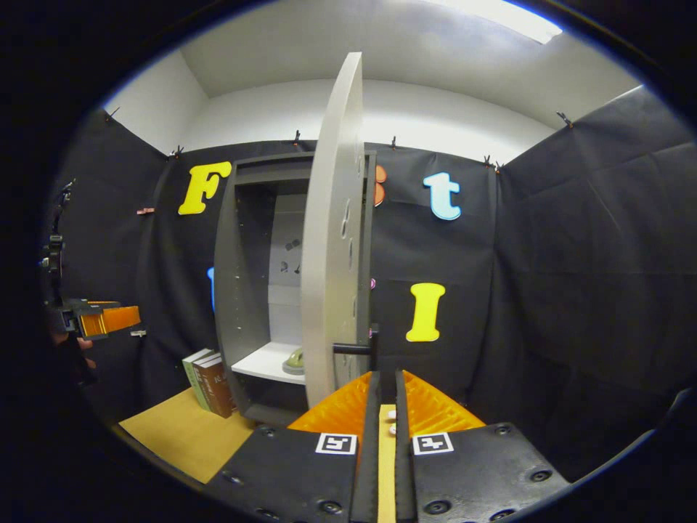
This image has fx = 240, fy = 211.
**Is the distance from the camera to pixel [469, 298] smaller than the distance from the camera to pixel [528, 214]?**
no

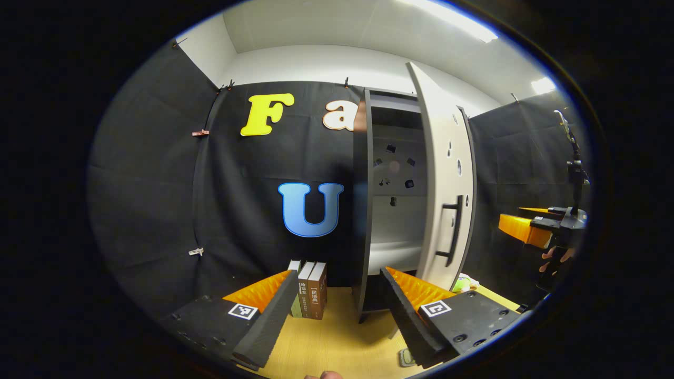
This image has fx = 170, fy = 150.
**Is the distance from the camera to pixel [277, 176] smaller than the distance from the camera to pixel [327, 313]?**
no

